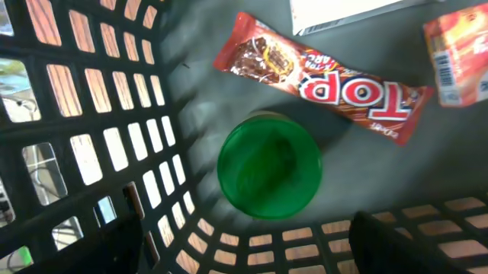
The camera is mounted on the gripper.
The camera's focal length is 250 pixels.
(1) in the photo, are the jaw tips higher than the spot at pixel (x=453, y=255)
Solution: Yes.
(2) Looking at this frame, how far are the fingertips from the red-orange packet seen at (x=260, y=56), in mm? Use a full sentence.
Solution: The gap from the gripper tips to the red-orange packet seen at (x=260, y=56) is around 159 millimeters.
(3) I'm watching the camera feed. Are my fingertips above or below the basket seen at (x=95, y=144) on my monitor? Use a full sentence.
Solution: In the camera image, the fingertips are below the basket seen at (x=95, y=144).
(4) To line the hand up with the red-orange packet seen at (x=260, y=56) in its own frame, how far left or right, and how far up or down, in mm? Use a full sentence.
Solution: In the gripper's own frame, pointing the fingers straight at the red-orange packet seen at (x=260, y=56) calls for a shift of 13 millimeters to the right and 41 millimeters up.
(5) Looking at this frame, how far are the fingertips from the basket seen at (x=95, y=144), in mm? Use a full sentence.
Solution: The gap from the gripper tips to the basket is around 98 millimeters.
